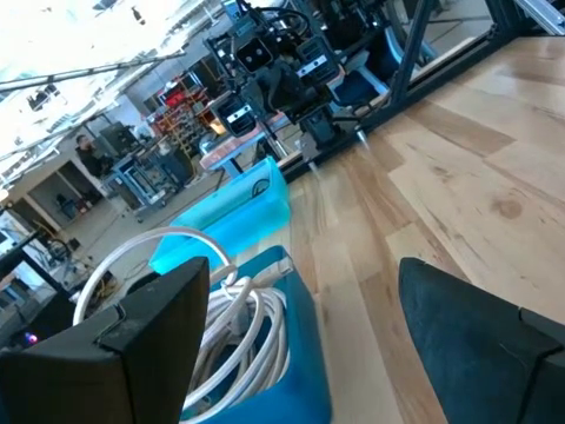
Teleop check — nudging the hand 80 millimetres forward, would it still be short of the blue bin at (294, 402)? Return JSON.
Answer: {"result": true}
